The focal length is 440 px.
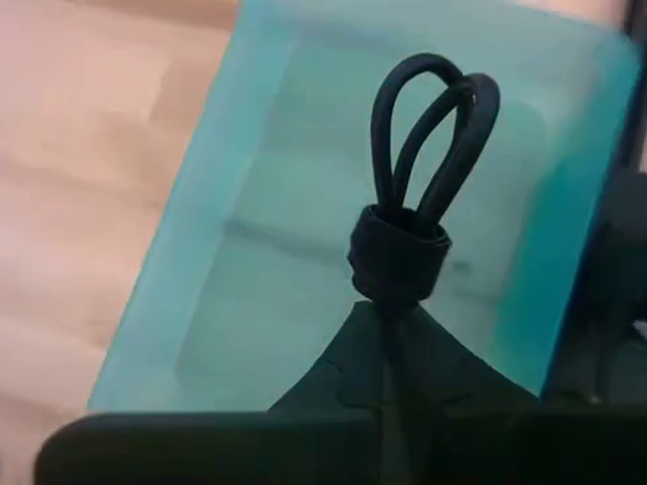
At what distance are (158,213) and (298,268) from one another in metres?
0.09

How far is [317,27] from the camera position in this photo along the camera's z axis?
0.28 metres

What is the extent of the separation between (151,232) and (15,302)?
9.4cm

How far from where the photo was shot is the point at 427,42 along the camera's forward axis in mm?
272

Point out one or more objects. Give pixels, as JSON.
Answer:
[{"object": "bundled black cable", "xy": [407, 177]}]

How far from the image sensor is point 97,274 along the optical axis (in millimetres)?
271

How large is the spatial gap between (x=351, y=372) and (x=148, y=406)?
0.764ft

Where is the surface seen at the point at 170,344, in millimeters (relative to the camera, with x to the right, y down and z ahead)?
(-91, 61, 263)

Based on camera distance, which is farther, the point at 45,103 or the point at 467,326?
the point at 45,103

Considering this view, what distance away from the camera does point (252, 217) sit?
267mm

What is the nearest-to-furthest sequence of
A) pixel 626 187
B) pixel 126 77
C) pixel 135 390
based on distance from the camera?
1. pixel 626 187
2. pixel 135 390
3. pixel 126 77

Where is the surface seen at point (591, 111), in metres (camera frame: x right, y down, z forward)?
(0.148, -0.073, 0.235)

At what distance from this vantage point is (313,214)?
10.43 inches

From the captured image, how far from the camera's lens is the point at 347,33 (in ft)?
0.91

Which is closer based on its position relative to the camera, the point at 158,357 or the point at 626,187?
the point at 626,187

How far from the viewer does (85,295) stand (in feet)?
0.89

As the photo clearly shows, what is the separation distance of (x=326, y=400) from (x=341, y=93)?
242 millimetres

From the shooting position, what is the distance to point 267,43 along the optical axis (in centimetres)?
28.0
